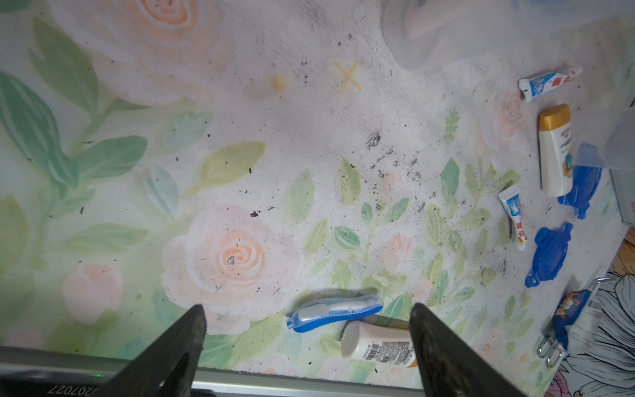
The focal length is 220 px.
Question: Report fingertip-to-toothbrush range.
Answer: 0.143 m

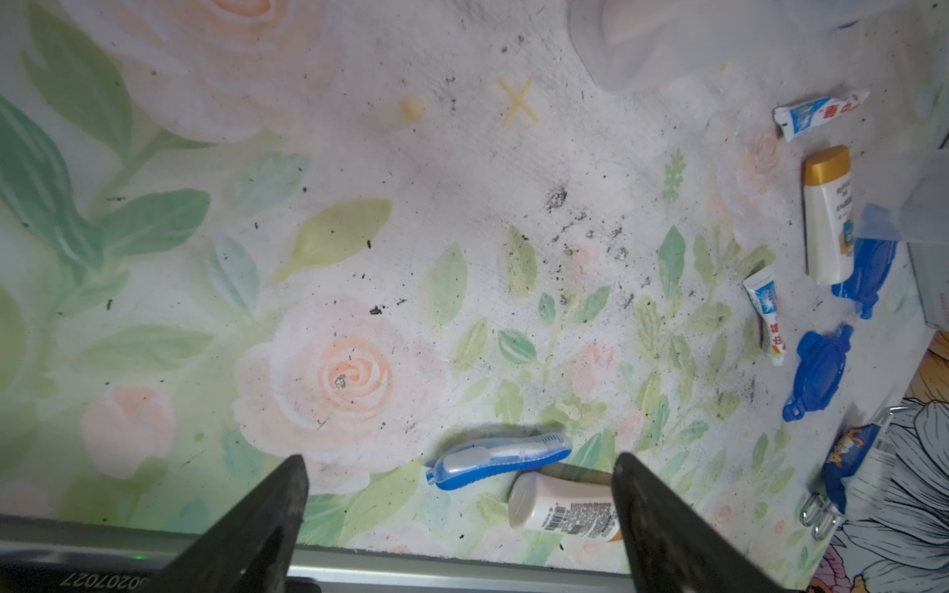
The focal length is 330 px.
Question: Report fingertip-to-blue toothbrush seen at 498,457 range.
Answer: 0.138 m

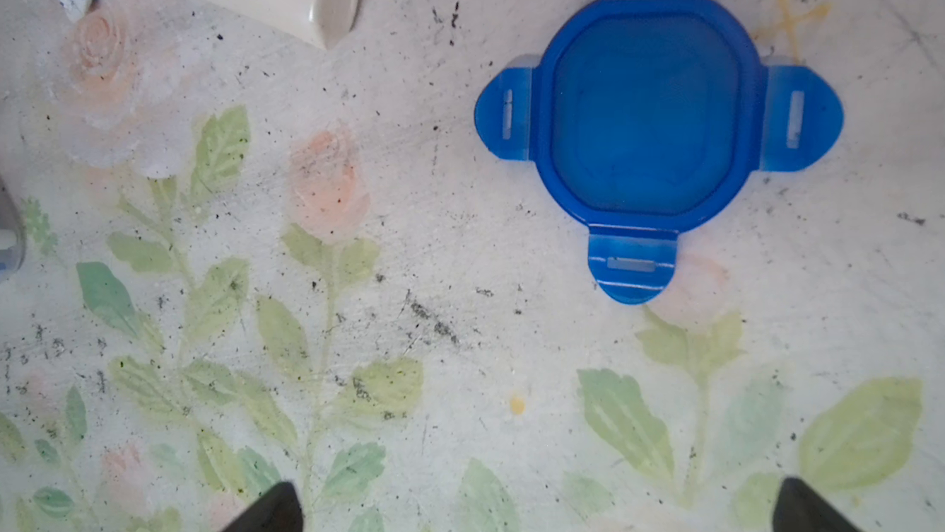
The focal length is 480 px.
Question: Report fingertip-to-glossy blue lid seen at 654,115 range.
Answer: 0.130 m

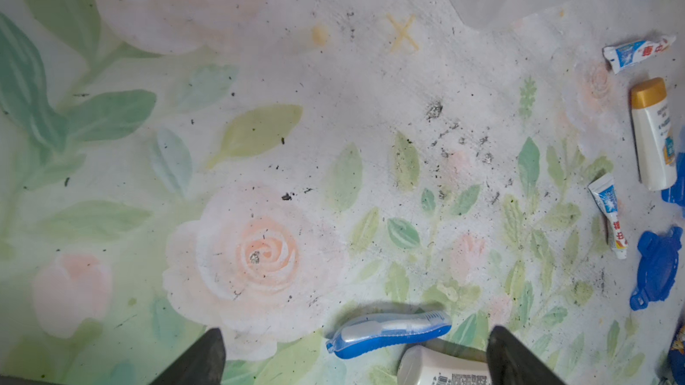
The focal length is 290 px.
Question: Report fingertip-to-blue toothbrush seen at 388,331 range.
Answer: 0.141 m

